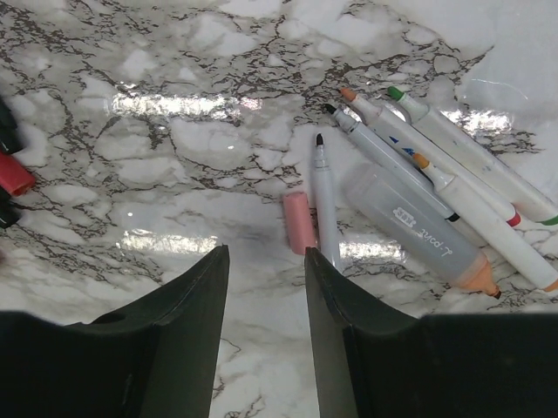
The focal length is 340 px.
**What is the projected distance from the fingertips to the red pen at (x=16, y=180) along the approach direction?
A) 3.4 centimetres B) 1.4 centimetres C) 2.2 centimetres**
A

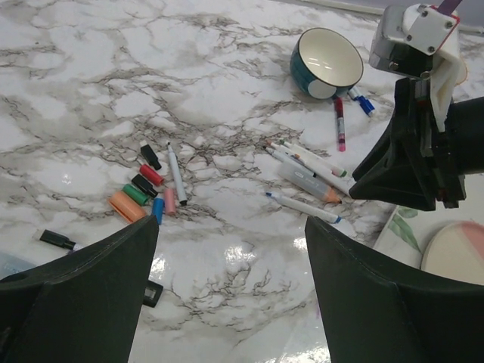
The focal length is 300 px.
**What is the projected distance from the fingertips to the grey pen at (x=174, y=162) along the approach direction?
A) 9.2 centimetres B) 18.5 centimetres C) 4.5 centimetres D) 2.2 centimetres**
B

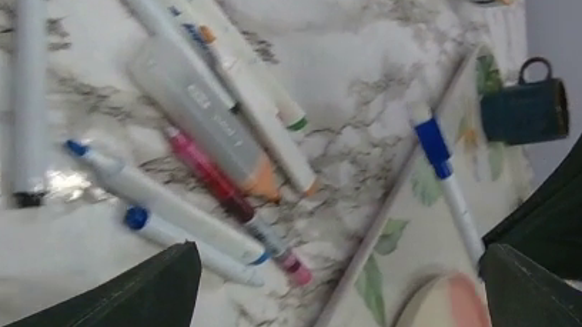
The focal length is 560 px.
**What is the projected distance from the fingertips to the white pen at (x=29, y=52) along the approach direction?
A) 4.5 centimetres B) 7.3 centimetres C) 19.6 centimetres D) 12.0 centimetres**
B

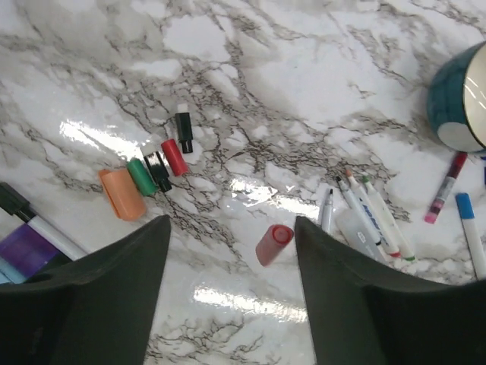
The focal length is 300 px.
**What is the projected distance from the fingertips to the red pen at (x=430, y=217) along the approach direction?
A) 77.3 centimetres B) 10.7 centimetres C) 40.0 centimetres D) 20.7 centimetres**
B

